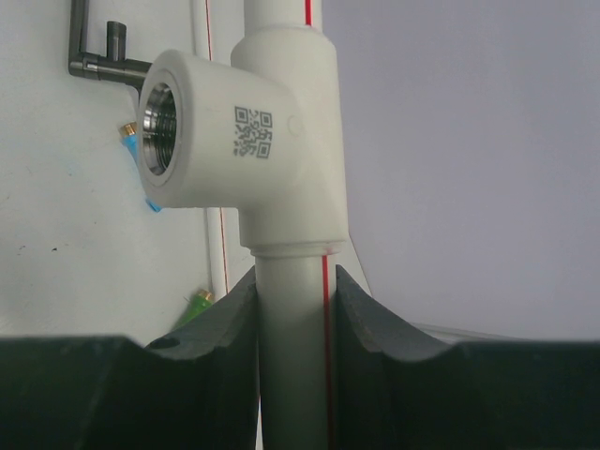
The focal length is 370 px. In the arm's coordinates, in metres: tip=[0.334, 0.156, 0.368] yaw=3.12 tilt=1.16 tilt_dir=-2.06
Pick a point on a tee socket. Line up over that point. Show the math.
Tee socket: at (157, 117)
Going straight down, the gripper lands at: (72, 264)
Offset right in the image ~ -0.066 m (measured parallel to the ground, though from here the point appears right of the landing spot)
Offset up in the image ~ 0.044 m
Image right, in the arm's axes = (cos(yaw), sin(yaw)) = (cos(3.12), sin(3.12)) = (-1.000, 0.022)
Image up, in the arm's axes = (-sin(yaw), cos(yaw)) = (-0.022, -1.000)
Move = offset right * image right + offset up * image up = -0.066 * (-1.000, 0.022) + 0.044 * (-0.022, -1.000) = (0.065, -0.045) m
Target = tip + move = (0.334, 0.156) + (0.065, -0.045) = (0.399, 0.111) m
Distance to move = sqrt(0.065**2 + (-0.045)**2) = 0.079 m
Lined up before the move (within 0.02 m)? 0.079 >= 0.02, so no
